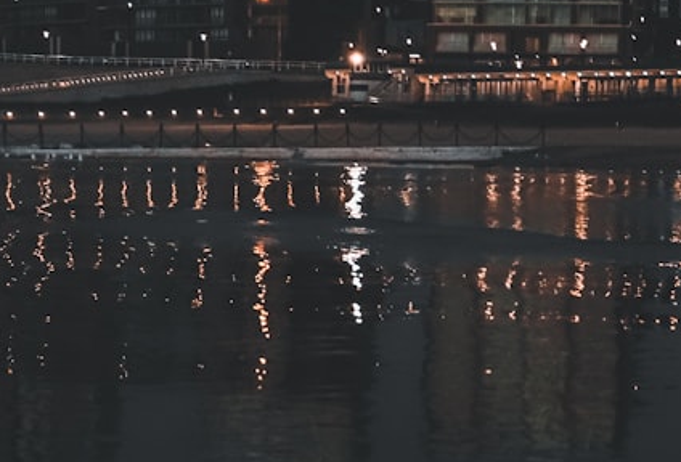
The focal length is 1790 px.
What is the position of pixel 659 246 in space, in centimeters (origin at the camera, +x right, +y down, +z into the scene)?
(704, 33, 4005)

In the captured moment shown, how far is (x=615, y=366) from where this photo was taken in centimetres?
2377

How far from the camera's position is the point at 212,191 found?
193 ft

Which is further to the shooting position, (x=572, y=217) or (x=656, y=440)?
(x=572, y=217)

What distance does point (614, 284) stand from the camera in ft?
108

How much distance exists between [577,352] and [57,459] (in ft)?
30.3

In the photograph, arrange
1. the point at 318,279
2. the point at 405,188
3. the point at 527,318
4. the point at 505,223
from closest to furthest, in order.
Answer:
the point at 527,318
the point at 318,279
the point at 505,223
the point at 405,188

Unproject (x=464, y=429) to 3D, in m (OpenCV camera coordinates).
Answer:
(1.34, 2.14, 19.65)

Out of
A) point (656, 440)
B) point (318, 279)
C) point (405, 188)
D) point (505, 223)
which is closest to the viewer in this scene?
point (656, 440)

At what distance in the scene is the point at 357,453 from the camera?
60.1ft

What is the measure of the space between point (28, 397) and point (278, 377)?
3.27 meters

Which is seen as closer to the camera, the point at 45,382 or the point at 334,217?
the point at 45,382

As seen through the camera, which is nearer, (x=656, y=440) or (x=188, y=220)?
(x=656, y=440)

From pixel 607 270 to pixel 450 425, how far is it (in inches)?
624

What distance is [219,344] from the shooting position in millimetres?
25536

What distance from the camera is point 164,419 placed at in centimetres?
2001

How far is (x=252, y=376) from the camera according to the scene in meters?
22.8

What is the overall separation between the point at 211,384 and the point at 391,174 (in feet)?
156

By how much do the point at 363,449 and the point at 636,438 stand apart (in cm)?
297

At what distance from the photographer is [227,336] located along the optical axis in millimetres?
26333

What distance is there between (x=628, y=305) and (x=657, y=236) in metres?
12.8

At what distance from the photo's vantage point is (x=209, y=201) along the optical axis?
2135 inches

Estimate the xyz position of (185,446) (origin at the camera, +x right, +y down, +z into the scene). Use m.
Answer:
(-1.59, 2.21, 18.55)
